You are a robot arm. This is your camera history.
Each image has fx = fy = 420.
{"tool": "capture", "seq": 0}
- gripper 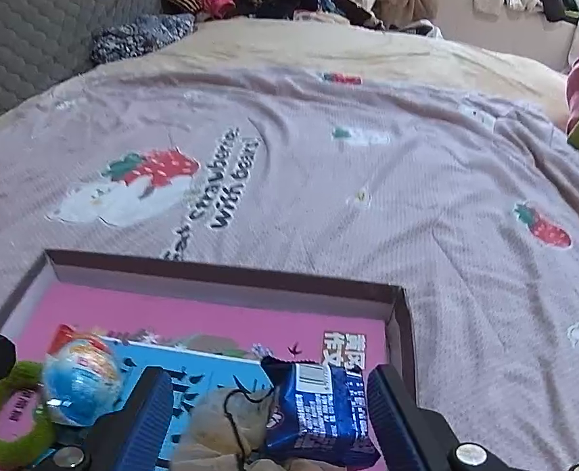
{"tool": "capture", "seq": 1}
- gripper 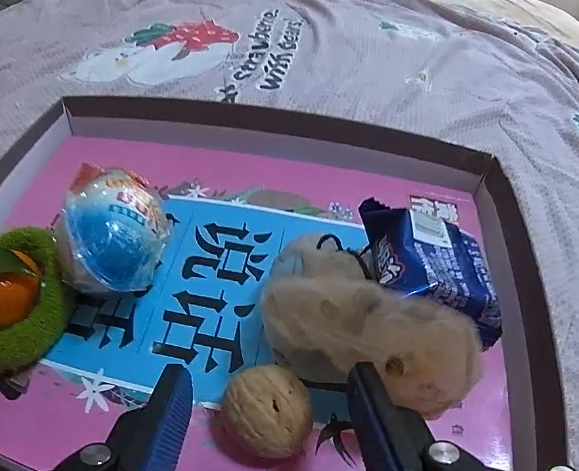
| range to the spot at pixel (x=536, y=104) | 36.5 cm |
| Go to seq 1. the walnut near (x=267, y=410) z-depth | 13.0 cm |
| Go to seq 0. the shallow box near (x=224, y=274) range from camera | 30.9 cm |
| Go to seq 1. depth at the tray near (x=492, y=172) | 24.1 cm |
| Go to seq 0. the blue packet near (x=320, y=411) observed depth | 20.8 cm |
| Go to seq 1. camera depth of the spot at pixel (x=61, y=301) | 16.4 cm |
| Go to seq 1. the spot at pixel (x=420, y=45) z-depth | 42.9 cm |
